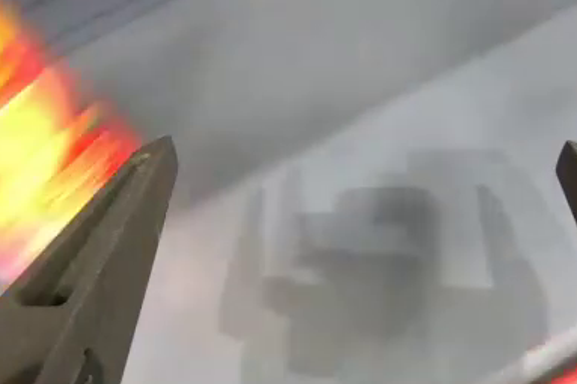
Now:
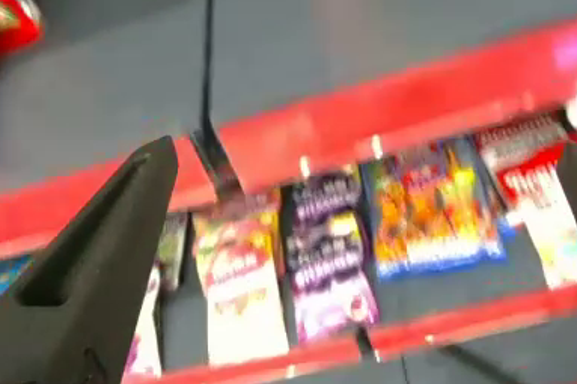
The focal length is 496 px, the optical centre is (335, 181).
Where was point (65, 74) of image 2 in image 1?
out of view
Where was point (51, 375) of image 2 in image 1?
on the gripper
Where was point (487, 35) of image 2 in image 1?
out of view
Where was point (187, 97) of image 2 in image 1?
out of view
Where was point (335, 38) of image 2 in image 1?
out of view
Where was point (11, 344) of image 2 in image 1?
on the gripper
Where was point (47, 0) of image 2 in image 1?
out of view
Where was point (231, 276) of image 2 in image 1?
out of view
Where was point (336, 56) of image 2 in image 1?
out of view
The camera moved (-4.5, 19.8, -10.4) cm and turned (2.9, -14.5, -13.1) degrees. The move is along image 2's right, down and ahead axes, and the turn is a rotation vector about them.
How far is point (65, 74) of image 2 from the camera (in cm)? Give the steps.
Same point in image 1: out of view, so can't triangulate
Depth ~ 37.3 cm
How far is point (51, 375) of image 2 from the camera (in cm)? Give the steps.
Same point in image 1: it moves with the camera, so can't triangulate
Depth ~ 6.9 cm
